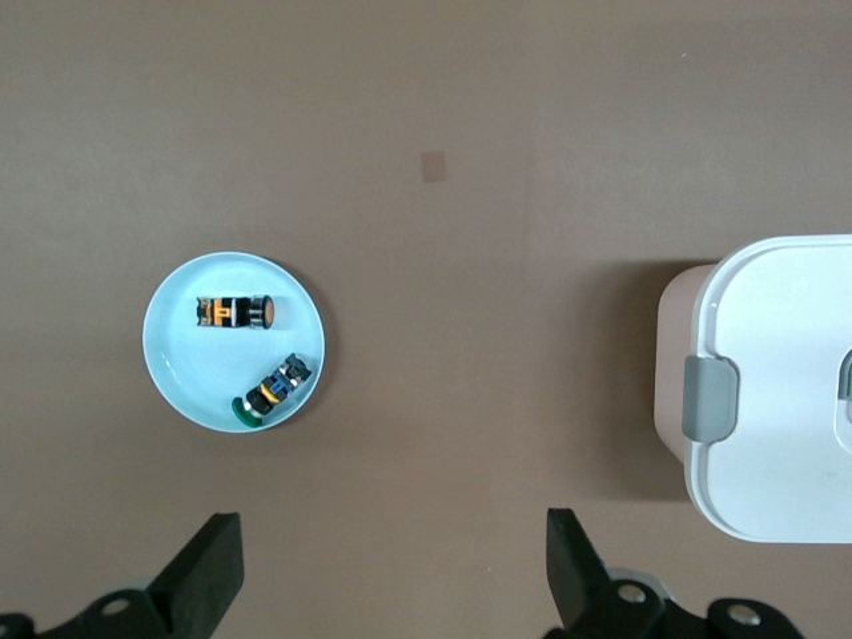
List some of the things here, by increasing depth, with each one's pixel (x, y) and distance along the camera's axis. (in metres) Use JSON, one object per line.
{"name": "white plastic container", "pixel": [754, 381], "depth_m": 0.385}
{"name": "small toy vehicle", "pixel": [257, 312], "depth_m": 0.500}
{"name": "small toy vehicle", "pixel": [276, 386], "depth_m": 0.507}
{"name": "light blue plate", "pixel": [199, 372], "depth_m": 0.543}

